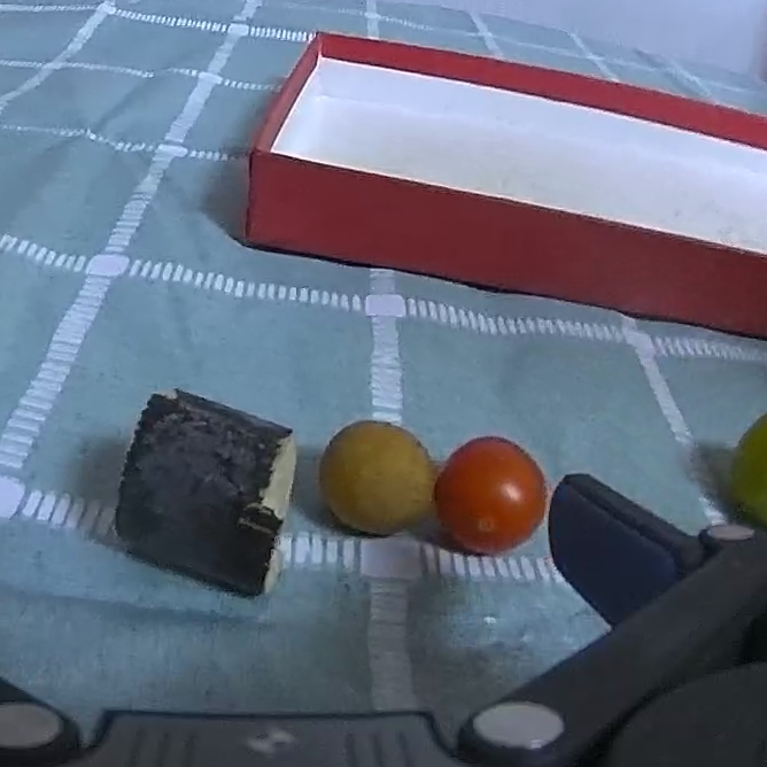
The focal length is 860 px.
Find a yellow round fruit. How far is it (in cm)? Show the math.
Position in the image: (372, 471)
Edge pixels: (320, 469), (433, 486)
Apparent span = sqrt((433 - 320)^2 + (486 - 469)^2) = 114 px
True span: about 2.5 cm
Distance from the camera = focal length * true span / apparent span = 860 * 2.5 / 114 = 18.9 cm
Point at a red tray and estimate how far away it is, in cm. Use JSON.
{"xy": [519, 149], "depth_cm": 39.6}
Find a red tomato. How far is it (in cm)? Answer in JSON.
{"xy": [487, 492], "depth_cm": 17.3}
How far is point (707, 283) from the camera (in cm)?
26.4
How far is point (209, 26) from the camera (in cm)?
53.8
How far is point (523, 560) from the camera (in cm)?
17.8
